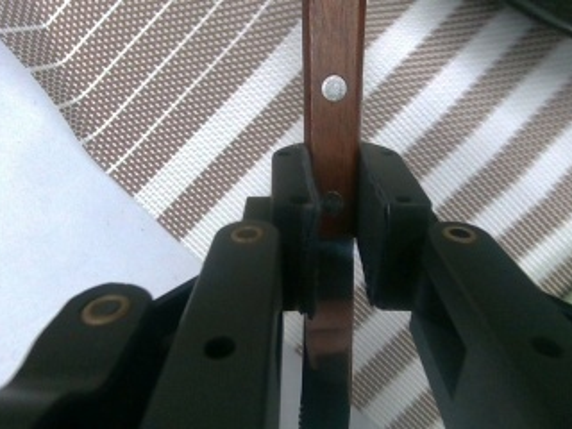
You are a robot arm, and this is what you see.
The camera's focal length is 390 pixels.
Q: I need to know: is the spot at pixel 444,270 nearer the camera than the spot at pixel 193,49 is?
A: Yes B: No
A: A: Yes
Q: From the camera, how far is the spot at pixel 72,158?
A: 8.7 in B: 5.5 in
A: B: 5.5 in
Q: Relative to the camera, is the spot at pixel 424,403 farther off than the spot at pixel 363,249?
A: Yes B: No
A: A: Yes
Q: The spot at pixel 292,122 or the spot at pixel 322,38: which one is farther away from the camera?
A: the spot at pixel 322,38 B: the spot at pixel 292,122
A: B: the spot at pixel 292,122
